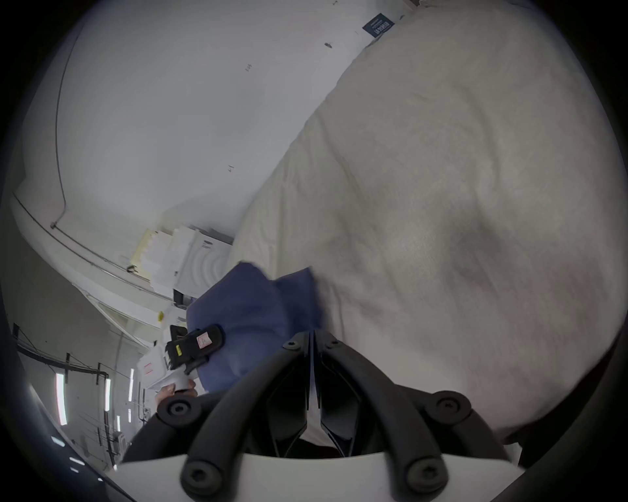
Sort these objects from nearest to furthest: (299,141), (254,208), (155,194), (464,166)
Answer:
(464,166), (299,141), (254,208), (155,194)

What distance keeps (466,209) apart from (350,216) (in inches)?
5.62

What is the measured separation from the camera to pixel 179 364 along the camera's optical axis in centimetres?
19.3

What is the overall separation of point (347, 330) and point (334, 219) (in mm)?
152

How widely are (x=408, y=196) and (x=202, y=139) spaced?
4.232 ft

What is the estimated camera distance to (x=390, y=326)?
0.465 feet

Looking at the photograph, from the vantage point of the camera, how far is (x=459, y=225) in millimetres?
115

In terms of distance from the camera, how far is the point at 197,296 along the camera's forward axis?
1.07 m

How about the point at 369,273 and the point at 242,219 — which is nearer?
the point at 369,273

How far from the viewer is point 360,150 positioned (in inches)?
10.30

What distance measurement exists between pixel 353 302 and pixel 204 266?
135.3 cm

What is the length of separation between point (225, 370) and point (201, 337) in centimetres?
6.1

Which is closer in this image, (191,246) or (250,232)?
(250,232)

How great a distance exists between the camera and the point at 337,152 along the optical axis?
32.7cm

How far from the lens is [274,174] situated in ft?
2.93

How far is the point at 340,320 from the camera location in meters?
0.19

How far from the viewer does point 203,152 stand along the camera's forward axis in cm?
98.6

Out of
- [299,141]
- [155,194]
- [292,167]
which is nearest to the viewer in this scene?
[292,167]

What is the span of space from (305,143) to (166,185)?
126.2 cm

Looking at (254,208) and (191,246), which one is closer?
(254,208)

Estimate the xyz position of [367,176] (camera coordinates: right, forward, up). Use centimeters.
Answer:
(7.1, 22.7, 9.8)

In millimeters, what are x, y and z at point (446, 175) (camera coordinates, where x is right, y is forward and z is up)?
(120, 132, 69)

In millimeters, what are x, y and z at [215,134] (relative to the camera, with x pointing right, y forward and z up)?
(-619, 905, 733)
